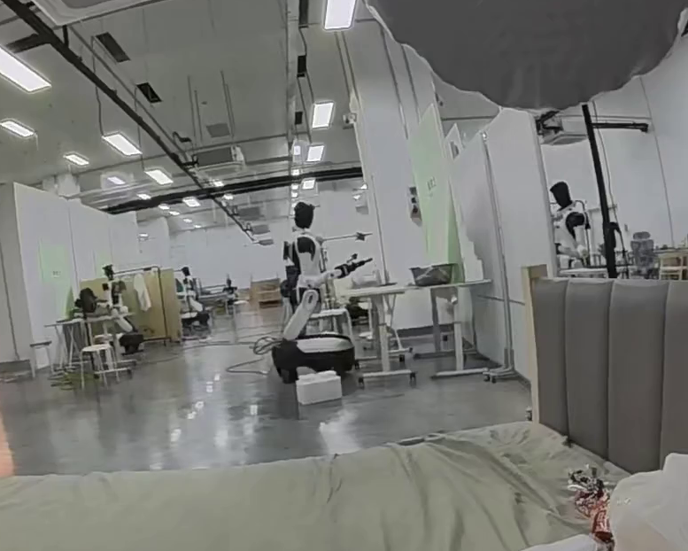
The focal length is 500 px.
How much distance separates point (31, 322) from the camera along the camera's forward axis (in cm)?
611.3

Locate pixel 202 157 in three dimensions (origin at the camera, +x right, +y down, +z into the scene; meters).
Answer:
(-2.268, -2.006, 8.038)

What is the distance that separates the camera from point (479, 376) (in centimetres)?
390.2

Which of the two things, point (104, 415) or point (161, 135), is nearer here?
point (104, 415)

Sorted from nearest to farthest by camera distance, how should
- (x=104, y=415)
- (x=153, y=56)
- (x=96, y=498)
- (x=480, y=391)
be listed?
(x=96, y=498) < (x=480, y=391) < (x=104, y=415) < (x=153, y=56)

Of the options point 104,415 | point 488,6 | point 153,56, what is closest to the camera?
point 488,6

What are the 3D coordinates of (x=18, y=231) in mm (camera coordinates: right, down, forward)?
(-4602, -752, 6166)

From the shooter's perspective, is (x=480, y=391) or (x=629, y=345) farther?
(x=480, y=391)

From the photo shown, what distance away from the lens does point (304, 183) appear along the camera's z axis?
787.2 cm

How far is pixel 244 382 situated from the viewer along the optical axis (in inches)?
180.92

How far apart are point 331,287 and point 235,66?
4.976 m

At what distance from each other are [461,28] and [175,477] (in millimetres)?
1284

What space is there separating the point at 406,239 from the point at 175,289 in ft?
11.366

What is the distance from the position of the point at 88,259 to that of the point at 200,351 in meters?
2.570

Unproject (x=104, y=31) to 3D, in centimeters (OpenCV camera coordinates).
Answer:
(-329.9, -380.1, 645.2)

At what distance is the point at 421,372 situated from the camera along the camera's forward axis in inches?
164.64

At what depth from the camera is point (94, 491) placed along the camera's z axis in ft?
3.182

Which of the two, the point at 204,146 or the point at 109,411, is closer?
the point at 109,411

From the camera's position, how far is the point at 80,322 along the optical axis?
5.971m

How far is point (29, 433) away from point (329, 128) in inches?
246.01

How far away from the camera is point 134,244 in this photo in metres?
7.399

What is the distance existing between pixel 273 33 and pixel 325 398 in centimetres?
604.2

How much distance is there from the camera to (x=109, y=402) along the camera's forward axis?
4160 mm
